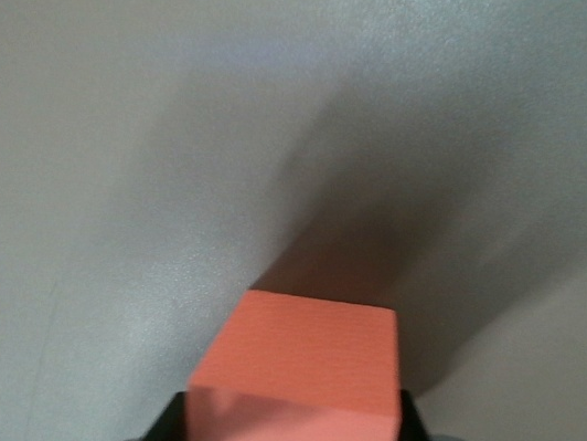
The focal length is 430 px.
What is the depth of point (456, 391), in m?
0.180
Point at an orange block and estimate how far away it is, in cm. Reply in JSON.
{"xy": [292, 398], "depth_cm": 11.3}
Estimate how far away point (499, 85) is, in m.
0.134
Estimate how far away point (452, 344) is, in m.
0.171
